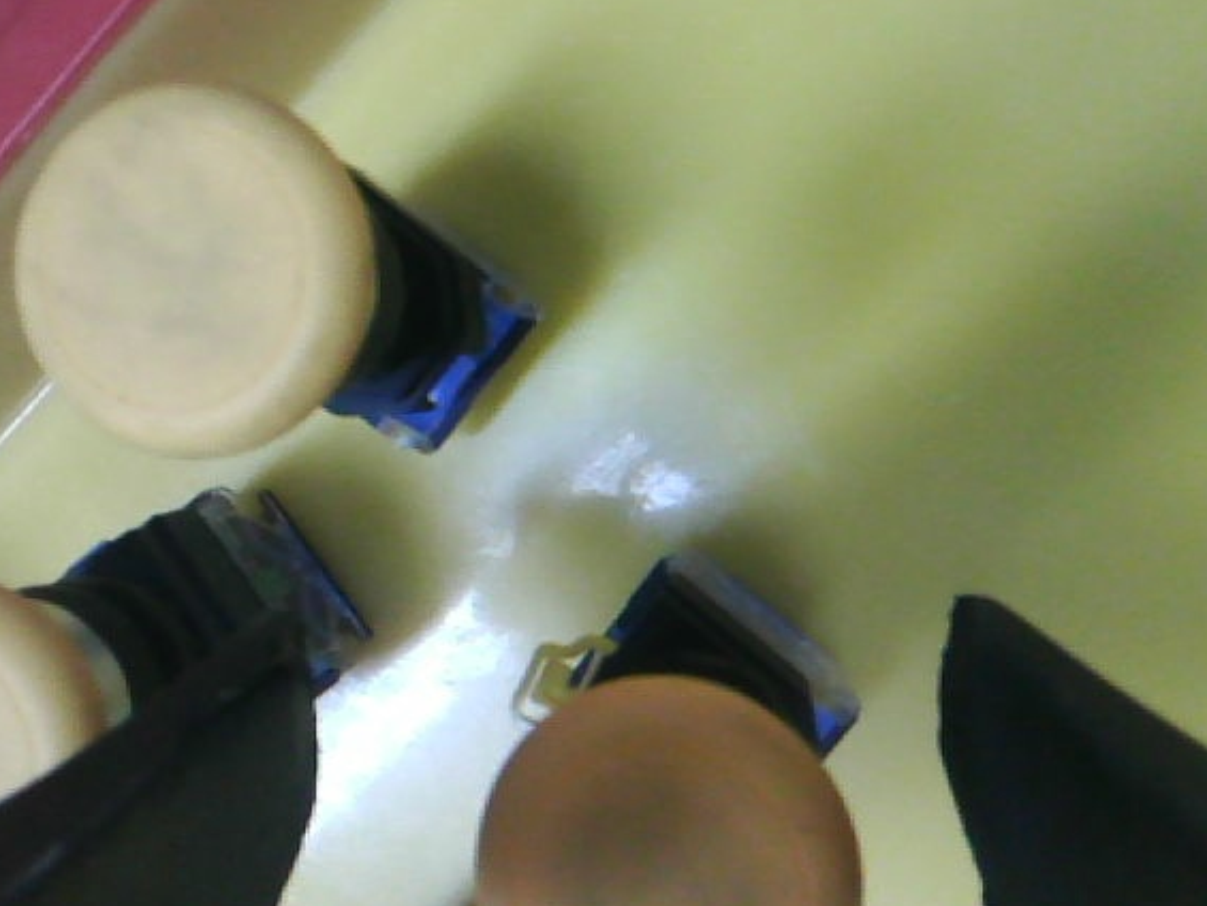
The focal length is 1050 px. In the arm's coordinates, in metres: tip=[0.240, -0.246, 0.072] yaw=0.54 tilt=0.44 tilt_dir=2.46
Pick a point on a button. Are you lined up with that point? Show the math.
Button: pixel (661, 808)
Going straight down, the gripper lands at: (650, 688)
Offset right in the picture ~ 0.004 m
Offset up in the picture ~ -0.007 m
Picture right, in the arm's axes = (cos(yaw), sin(yaw)) = (cos(0.54), sin(0.54)) = (0.858, 0.514)
Picture up, in the arm's axes = (-sin(yaw), cos(yaw)) = (-0.514, 0.858)
Move = offset right * picture right + offset up * picture up = 0.004 * (0.858, 0.514) + (-0.007) * (-0.514, 0.858) = (0.007, -0.004) m
Target = tip + move = (0.240, -0.246) + (0.007, -0.004) = (0.247, -0.250) m
Length of the move = sqrt(0.007**2 + (-0.004)**2) = 0.008 m
Lined up (within 0.02 m)? 0.008 < 0.02, so yes
